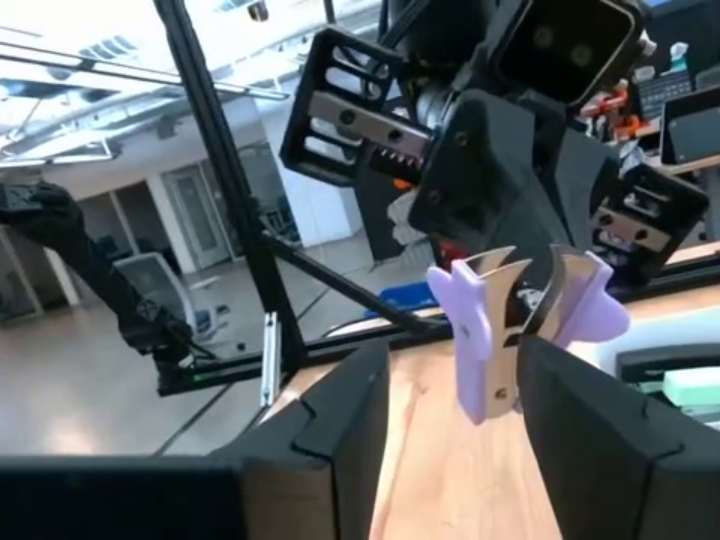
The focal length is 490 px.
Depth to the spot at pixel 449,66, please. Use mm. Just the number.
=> 252
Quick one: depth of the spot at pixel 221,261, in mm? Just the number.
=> 5486
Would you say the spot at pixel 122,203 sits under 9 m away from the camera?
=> yes
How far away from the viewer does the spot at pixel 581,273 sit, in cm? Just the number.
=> 12.8
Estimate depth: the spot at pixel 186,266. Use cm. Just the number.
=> 542.9
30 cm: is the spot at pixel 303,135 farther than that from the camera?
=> no
